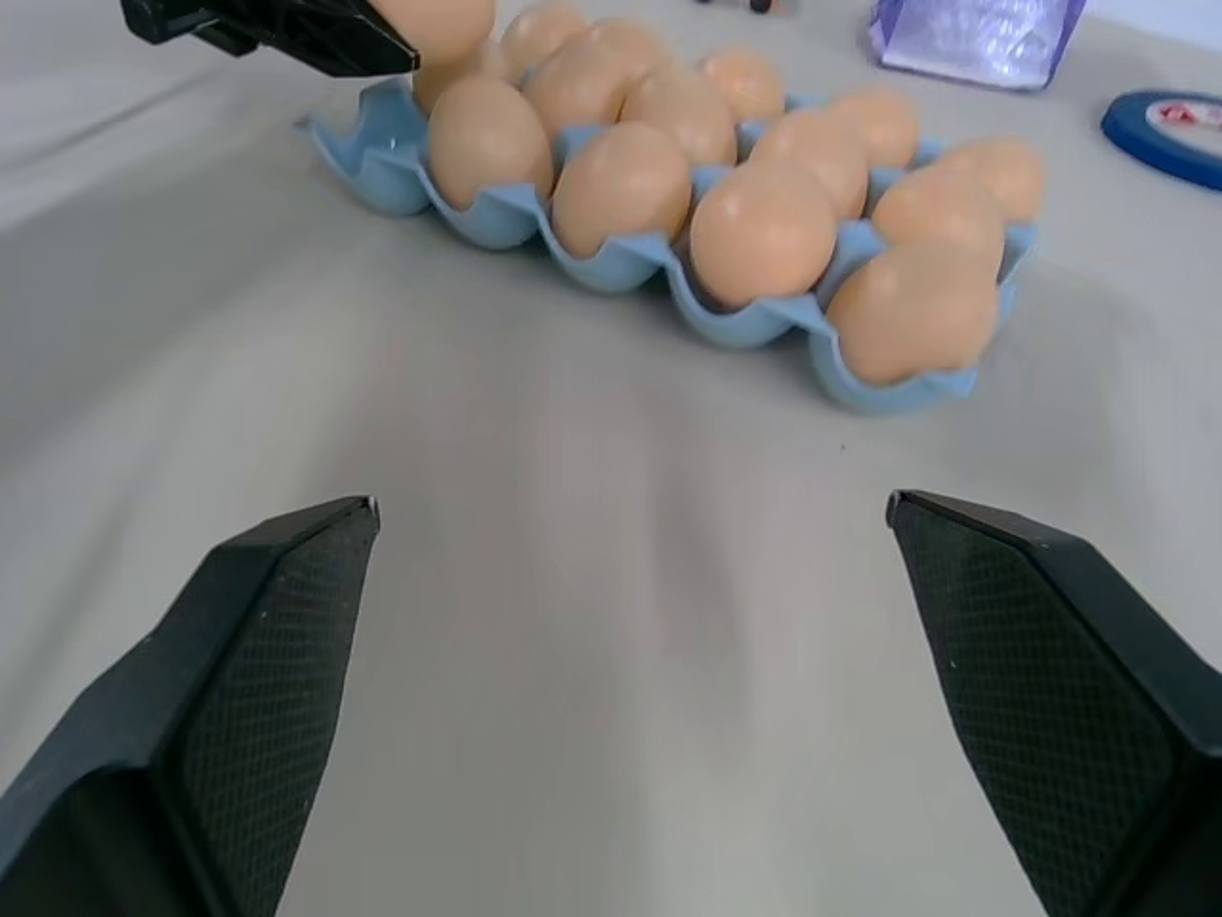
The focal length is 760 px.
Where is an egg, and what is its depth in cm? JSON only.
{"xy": [766, 220], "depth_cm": 21.3}
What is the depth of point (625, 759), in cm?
15.3
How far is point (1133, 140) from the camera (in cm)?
39.7
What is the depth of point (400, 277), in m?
0.263
